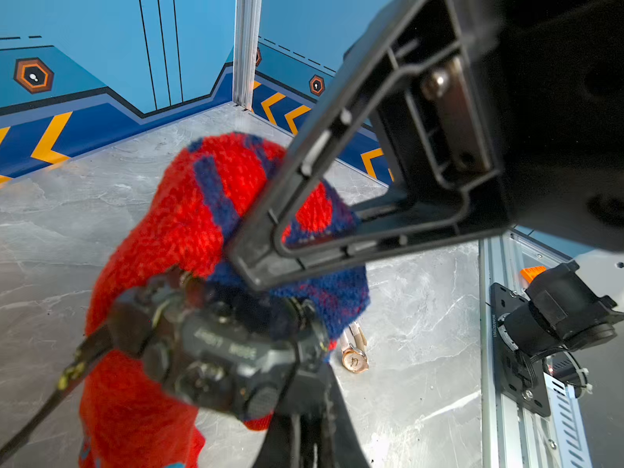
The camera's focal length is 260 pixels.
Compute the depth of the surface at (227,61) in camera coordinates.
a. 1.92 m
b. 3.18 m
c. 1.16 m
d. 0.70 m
d
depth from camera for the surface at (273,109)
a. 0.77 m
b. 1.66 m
a
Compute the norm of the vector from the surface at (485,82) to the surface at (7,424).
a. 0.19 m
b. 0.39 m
b
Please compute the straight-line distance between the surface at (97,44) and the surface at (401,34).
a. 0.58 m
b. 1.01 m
a
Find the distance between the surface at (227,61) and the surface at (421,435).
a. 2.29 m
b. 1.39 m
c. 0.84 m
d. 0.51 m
c
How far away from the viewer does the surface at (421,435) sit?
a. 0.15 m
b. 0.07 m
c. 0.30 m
c
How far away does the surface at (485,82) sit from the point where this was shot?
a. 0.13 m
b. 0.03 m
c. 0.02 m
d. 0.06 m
d
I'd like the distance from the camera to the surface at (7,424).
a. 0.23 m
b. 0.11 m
a
